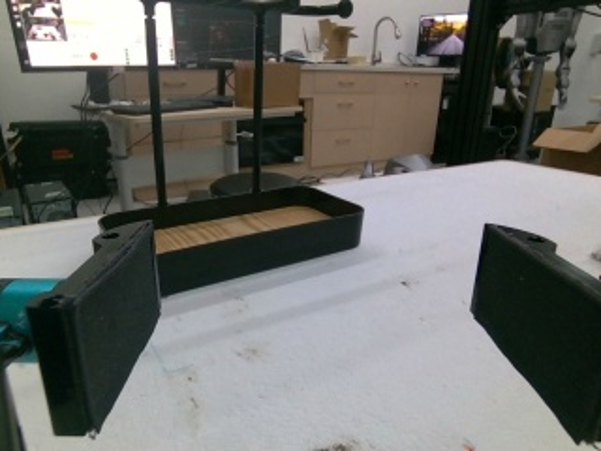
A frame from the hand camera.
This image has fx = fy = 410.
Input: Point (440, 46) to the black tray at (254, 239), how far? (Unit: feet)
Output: 12.4
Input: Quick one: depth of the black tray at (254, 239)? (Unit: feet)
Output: 0.9
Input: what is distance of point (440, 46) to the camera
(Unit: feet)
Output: 11.5
